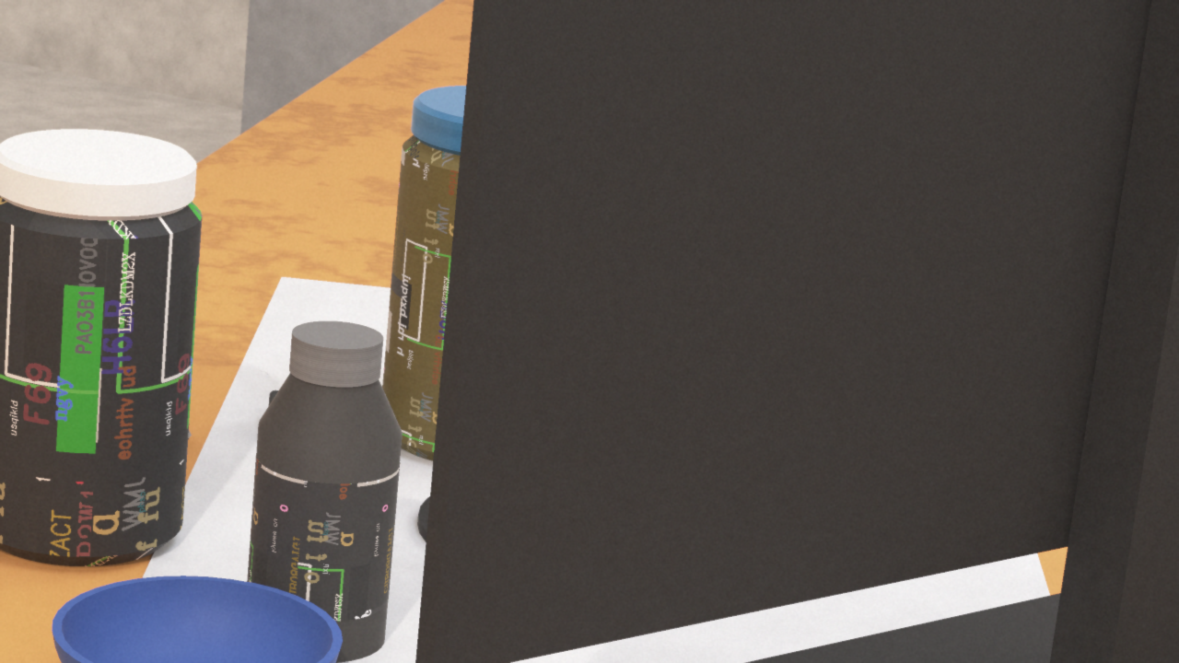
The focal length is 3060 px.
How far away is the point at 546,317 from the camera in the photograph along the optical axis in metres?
0.81

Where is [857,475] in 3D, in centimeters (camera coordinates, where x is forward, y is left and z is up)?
(89.7, -7.8, -4.2)

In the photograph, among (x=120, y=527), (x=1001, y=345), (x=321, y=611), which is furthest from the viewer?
(x=120, y=527)

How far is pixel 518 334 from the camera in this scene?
80.2 centimetres

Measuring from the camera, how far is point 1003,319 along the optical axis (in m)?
0.92

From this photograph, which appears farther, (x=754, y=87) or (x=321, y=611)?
(x=321, y=611)

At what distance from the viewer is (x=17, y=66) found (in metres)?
5.37

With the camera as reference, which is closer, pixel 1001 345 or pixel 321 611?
pixel 1001 345

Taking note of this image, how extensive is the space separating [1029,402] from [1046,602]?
0.601ft

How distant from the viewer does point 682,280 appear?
2.730 ft

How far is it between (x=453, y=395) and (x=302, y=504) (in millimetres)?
208

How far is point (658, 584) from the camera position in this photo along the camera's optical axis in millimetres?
860

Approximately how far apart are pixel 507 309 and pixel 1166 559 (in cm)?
26.7

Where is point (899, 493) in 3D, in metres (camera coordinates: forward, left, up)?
(0.910, -0.092, -0.048)

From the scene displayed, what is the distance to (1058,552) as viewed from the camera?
118.0 cm

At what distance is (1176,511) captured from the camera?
0.95m

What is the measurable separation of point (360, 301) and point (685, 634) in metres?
0.39
